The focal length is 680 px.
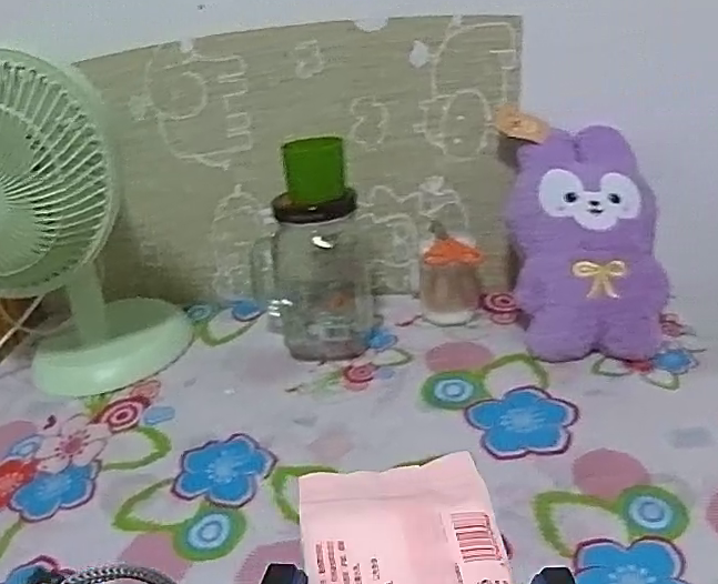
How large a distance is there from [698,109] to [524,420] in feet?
1.21

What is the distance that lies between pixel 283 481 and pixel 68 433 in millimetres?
211

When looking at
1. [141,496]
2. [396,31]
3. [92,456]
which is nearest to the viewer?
[141,496]

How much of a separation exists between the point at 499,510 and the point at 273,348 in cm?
29.0

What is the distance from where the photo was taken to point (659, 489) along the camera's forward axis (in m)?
0.40

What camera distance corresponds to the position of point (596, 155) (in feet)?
1.94

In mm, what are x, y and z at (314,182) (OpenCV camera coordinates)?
(-36, -88, 543)

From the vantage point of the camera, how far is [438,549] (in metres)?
0.12

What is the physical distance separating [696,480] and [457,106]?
40.1 centimetres

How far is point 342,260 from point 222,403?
15.2 centimetres

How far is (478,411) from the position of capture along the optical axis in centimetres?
50.0

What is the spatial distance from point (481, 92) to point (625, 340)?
26.7 cm

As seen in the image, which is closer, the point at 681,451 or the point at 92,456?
the point at 681,451

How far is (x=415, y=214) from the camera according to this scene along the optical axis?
68.1 centimetres

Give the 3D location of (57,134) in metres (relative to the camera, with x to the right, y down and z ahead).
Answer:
(-0.221, -0.122, 0.461)

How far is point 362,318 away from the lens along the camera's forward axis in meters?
0.58

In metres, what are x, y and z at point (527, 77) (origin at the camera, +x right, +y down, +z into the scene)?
(0.154, -0.207, 0.614)

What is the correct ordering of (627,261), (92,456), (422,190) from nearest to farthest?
1. (92,456)
2. (627,261)
3. (422,190)

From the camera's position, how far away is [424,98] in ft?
2.08

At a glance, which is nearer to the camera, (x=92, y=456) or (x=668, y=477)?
(x=668, y=477)

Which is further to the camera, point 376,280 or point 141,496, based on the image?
point 376,280

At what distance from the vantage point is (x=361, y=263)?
575 mm

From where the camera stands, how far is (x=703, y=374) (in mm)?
519
